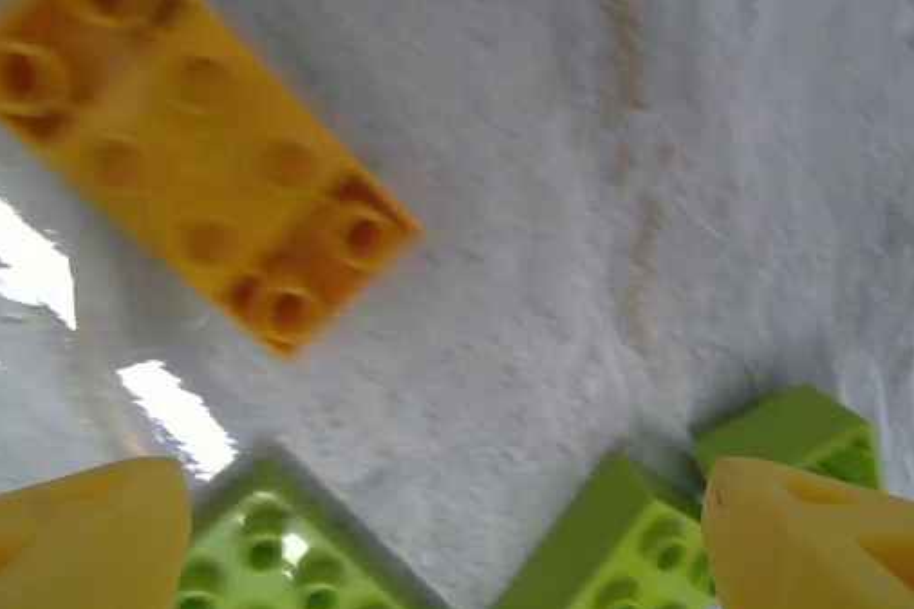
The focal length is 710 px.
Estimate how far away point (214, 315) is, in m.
0.128
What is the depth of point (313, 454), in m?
0.140
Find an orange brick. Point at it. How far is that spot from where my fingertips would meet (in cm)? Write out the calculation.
Where the fingertips would meet: pixel (445, 497), depth: about 9.3 cm
Orange brick: pixel (183, 183), depth: about 10.2 cm
Ahead = object depth - fingertip depth = 10.2 - 9.3 = 0.9 cm
Right of the fingertips: about -3.7 cm
Down from the fingertips: about -4.2 cm
Distance = sqrt(ahead^2 + right^2 + down^2) = sqrt(0.9^2 + (-3.7)^2 + (-4.2)^2) = 5.7 cm
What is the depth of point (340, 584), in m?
0.136
